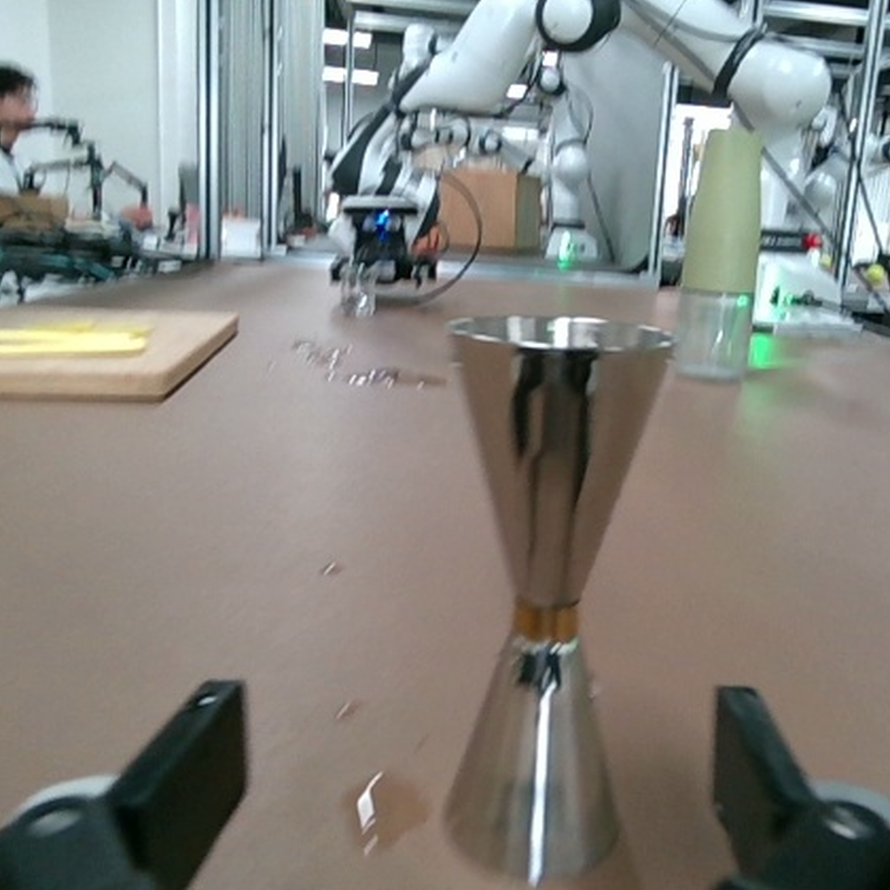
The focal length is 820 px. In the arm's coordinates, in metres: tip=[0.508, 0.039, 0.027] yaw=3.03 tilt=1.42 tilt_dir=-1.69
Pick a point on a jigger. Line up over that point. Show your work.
Jigger: pixel (552, 573)
Going straight down, the gripper lands at: (475, 877)
Error right in the picture ≈ 0.013 m
Error up in the picture ≈ 0.016 m
Picture right, in the arm's axes = (cos(yaw), sin(yaw)) = (cos(3.03), sin(3.03)) = (-0.994, 0.111)
Picture up, in the arm's axes = (-sin(yaw), cos(yaw)) = (-0.111, -0.994)
Move = error right * picture right + error up * picture up = 0.013 * (-0.994, 0.111) + 0.016 * (-0.111, -0.994) = (-0.015, -0.014) m
New position = tip + move = (0.508, 0.039) + (-0.015, -0.014) = (0.493, 0.025) m
Distance to move = sqrt((-0.015)^2 + (-0.014)^2) = 0.021 m
Lined up before moving (within 0.02 m)? 0.021 >= 0.02, so no
